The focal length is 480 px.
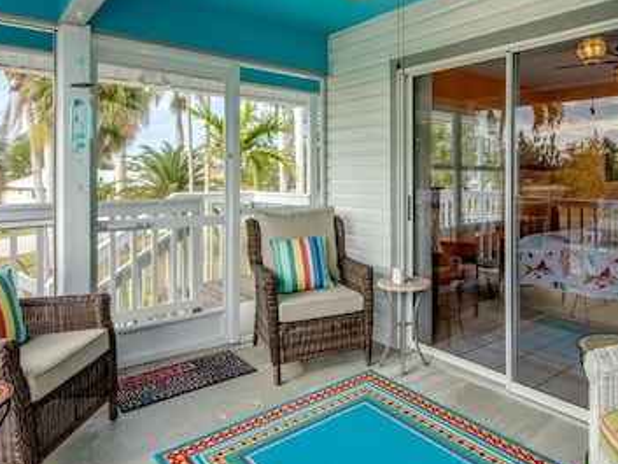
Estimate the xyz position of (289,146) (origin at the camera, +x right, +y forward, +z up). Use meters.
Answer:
(-0.20, 6.48, 1.14)

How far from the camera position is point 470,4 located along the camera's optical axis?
10.2 feet

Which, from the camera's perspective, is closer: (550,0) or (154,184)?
(550,0)

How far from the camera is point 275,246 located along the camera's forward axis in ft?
12.5

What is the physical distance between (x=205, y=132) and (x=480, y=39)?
2.44m

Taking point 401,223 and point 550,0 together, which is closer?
point 550,0

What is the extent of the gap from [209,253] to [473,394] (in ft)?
10.4

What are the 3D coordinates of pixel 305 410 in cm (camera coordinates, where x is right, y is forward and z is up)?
(1, 296, -106)

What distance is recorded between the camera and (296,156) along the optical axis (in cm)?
597

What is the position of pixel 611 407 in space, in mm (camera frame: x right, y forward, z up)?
(1159, 1686, -672)

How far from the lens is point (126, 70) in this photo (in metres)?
3.83

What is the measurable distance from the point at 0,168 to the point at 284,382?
2.75m

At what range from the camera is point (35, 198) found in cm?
432

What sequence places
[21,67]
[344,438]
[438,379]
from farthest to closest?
[21,67] > [438,379] > [344,438]

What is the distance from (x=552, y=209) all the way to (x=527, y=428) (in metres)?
1.31

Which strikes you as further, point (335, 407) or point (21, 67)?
point (21, 67)

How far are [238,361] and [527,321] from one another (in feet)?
7.07

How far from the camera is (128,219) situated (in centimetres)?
392

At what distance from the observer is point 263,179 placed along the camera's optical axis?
6.59 meters

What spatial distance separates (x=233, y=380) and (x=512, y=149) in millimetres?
2455

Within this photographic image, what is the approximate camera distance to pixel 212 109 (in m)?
4.34

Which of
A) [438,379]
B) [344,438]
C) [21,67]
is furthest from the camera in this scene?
[21,67]

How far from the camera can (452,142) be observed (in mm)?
3476
